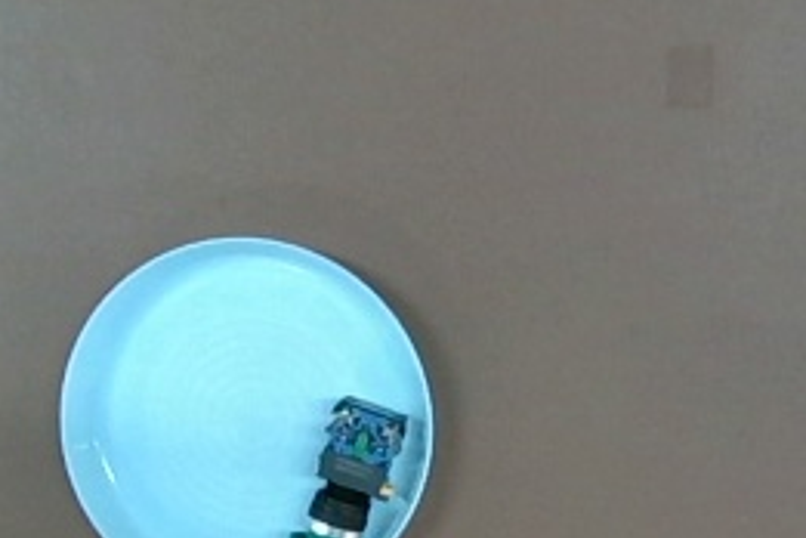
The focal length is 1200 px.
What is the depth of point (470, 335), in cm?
59.5
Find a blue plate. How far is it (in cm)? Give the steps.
Location: (211, 369)
Endpoints: (63, 423), (430, 423)
Apparent size = 430 - 63 = 367 px
Physical size: about 18.3 cm
Distance from the camera = focal length * physical size / apparent size = 1200 * 18.3 / 367 = 59.8 cm
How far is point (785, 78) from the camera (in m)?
0.575
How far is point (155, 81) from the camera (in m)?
0.586
